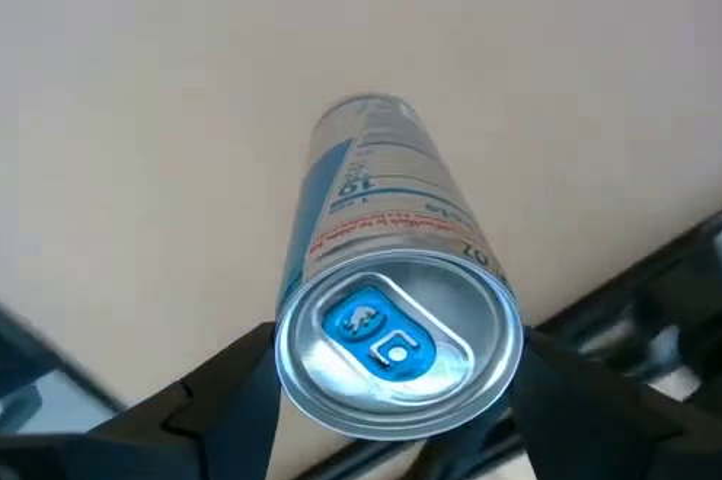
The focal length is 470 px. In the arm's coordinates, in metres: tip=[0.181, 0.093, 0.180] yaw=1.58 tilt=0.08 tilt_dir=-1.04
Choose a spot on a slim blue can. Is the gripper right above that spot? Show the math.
Slim blue can: pixel (392, 277)
Spot straight below the gripper: (397, 344)
Gap right in the picture ≈ -0.002 m
Gap up in the picture ≈ 0.021 m
Picture right, in the arm's axes = (cos(yaw), sin(yaw)) = (cos(1.58), sin(1.58)) = (-0.009, 1.000)
Picture up, in the arm's axes = (-sin(yaw), cos(yaw)) = (-1.000, -0.009)
Move = gap right × picture right + gap up × picture up = -0.002 × (-0.009, 1.000) + 0.021 × (-1.000, -0.009) = (-0.021, -0.002) m
New position = tip + move = (0.181, 0.093) + (-0.021, -0.002) = (0.160, 0.091) m
Distance to move = √((-0.021)² + (-0.002)²) = 0.021 m
Lined up (within 0.02 m)? 0.021 ≥ 0.02, so no
